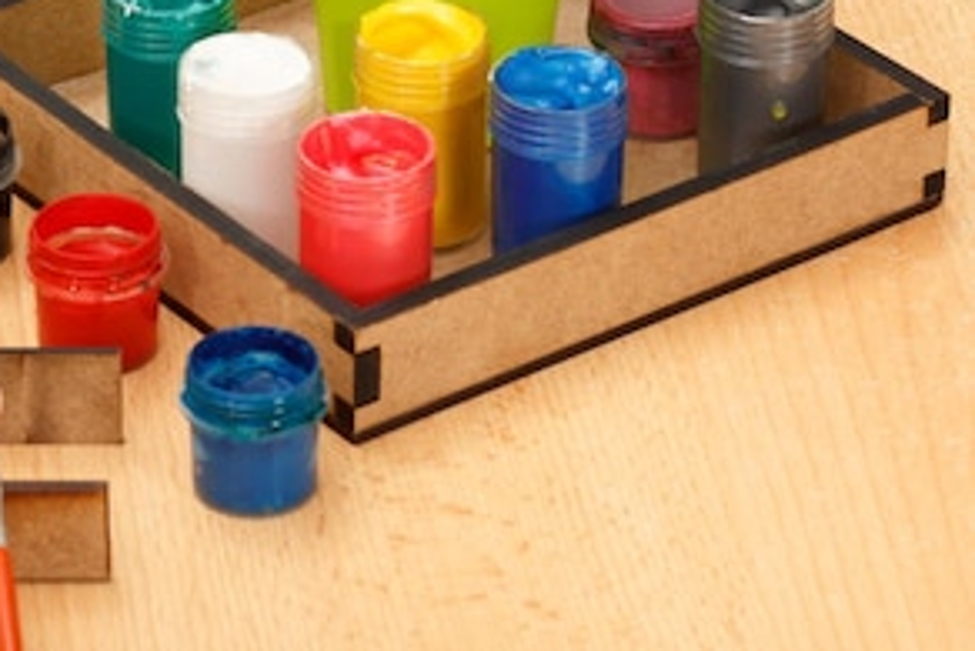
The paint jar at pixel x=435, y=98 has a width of 0.1 ft.
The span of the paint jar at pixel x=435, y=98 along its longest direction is 0.2 ft.
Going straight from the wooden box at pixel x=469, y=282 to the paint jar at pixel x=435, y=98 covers 0.2 ft.
